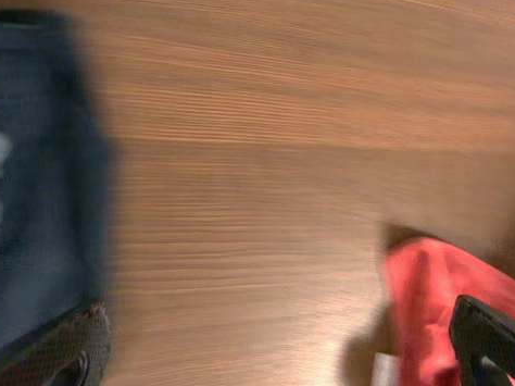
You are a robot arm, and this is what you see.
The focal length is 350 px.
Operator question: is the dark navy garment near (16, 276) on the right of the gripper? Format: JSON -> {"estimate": false}
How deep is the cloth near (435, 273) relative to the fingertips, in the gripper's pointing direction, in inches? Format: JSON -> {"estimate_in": 6.1}
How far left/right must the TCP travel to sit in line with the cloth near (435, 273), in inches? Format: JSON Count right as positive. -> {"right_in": 4.9}
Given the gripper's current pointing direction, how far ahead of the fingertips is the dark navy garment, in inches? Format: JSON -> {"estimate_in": 2.7}
